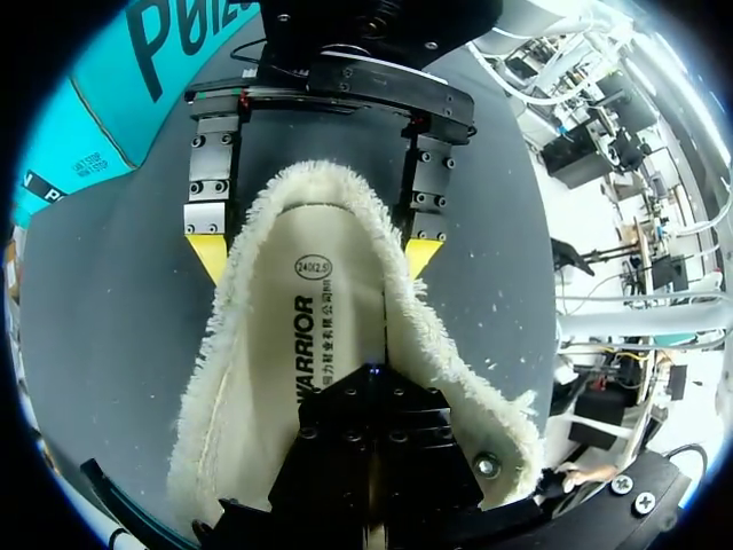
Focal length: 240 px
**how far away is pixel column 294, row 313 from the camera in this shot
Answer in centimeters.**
10.5 centimetres

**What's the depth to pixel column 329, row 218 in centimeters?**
11.2 centimetres

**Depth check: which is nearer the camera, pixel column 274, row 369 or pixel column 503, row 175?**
pixel column 274, row 369

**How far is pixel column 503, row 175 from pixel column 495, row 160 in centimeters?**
1.8 centimetres

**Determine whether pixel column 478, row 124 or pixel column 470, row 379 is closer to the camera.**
pixel column 470, row 379

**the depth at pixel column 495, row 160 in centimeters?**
20.4 centimetres

